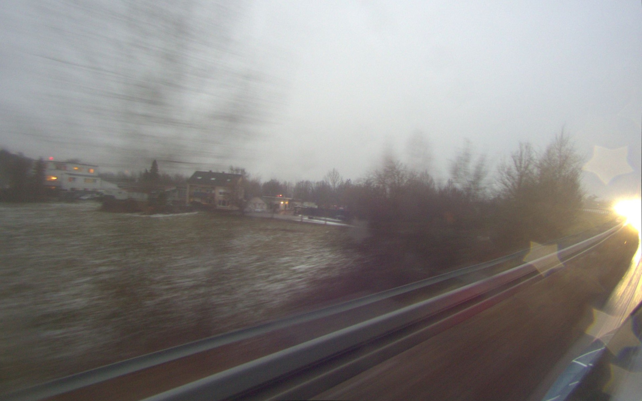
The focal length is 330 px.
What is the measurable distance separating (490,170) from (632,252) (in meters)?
10.3

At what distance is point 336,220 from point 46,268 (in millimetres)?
8021

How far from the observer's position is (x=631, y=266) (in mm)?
7835

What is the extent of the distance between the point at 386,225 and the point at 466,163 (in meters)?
13.8

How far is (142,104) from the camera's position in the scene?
5.10 metres

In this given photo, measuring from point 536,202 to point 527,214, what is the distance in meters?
1.85

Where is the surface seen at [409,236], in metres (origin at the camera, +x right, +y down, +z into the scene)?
(2.64, 1.08, 9.41)

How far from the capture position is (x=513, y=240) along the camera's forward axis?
20.2m

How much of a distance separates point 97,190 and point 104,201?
0.44m

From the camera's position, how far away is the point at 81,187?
244 inches

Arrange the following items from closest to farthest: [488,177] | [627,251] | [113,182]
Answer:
[113,182]
[627,251]
[488,177]

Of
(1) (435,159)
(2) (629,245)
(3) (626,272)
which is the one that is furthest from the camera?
(1) (435,159)

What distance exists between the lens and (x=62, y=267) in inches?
283

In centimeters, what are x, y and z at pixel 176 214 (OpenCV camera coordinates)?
(-344, 42, 810)

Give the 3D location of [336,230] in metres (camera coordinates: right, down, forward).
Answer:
(0.71, 1.15, 11.64)

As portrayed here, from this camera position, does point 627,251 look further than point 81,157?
Yes

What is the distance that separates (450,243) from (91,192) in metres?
10.1

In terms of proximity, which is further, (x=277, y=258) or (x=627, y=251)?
(x=277, y=258)

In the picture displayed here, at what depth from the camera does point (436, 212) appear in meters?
9.73

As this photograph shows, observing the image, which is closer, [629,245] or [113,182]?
[113,182]

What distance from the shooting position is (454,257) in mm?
10261

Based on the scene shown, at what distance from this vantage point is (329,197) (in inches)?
2889

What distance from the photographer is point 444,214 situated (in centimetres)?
1085
